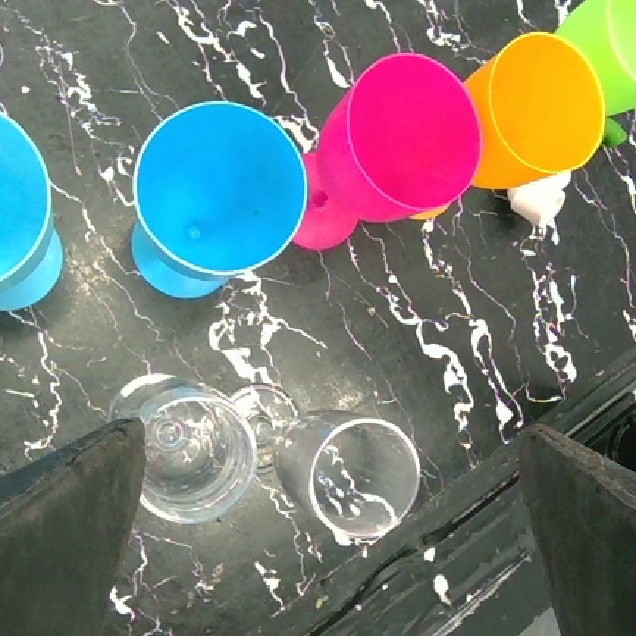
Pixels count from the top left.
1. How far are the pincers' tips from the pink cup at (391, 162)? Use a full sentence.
The pink cup at (391, 162) is located 0.302 m from the end effector's fingertips.
